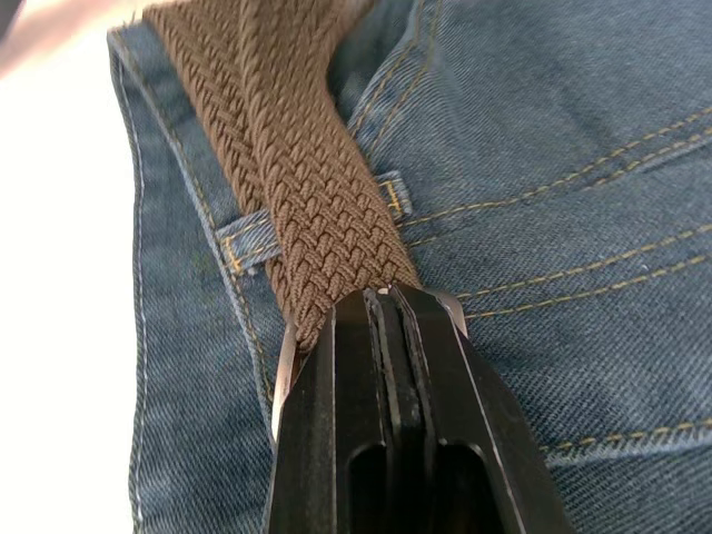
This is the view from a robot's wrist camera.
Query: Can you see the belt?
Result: Yes
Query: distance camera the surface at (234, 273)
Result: 0.108 meters
